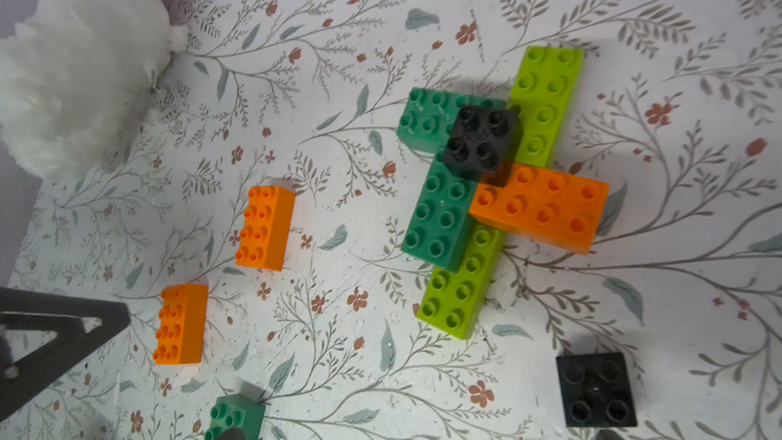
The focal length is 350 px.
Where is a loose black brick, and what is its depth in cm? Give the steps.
Location: (595, 390)
Edges: (561, 396), (630, 385)
Apparent size = sqrt((630 - 561)^2 + (396 - 385)^2) = 70 px
True size: about 3.3 cm
Depth = focal length * true size / apparent size = 350 * 3.3 / 70 = 16.5 cm
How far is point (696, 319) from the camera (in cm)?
17.9
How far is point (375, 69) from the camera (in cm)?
29.7
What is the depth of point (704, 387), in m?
0.172
